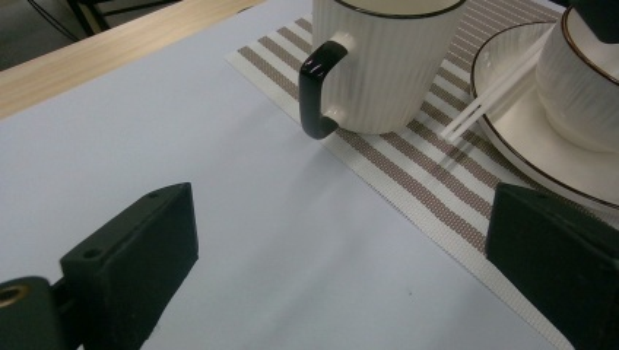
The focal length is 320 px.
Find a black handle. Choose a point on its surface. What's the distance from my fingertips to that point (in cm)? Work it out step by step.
Where the fingertips would meet: at (336, 196), depth ≈ 11.4 cm
Black handle: at (318, 126), depth ≈ 18.7 cm
Ahead = object depth - fingertip depth = 18.7 - 11.4 = 7.3 cm
Right of the fingertips ≈ -0.4 cm
Down from the fingertips ≈ -3.6 cm
Straight-line distance = sqrt(ahead^2 + right^2 + down^2) = sqrt(7.3^2 + (-0.4)^2 + (-3.6)^2) = 8.1 cm
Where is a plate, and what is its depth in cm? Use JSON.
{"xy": [577, 171], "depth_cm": 21.5}
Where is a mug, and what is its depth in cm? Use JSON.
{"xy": [381, 40], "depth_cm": 16.3}
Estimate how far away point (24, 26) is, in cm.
141.6
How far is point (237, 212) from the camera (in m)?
0.205
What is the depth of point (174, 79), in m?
0.270
